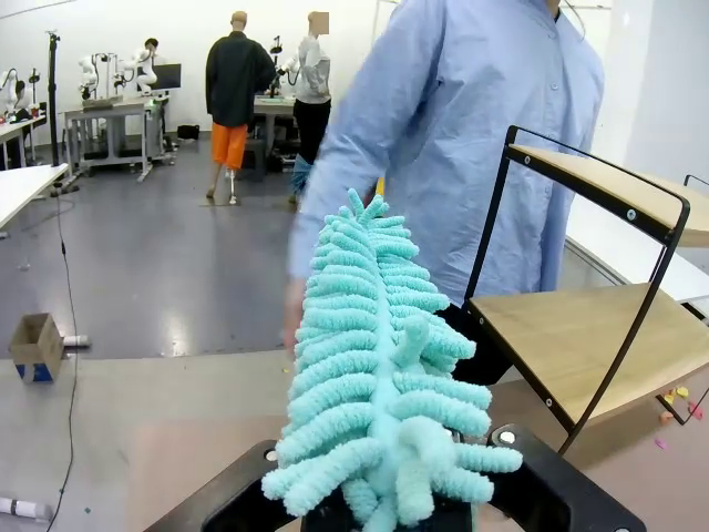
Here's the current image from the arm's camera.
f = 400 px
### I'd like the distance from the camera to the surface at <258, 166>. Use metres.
Approx. 4.13 metres.

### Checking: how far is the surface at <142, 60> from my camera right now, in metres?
Approx. 3.57 metres.

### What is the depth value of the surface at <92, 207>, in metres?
Approx. 3.13 metres.

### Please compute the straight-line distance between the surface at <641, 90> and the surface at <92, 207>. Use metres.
Approx. 4.18 metres.

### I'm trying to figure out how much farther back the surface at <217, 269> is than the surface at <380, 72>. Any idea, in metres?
Approx. 1.93 metres.

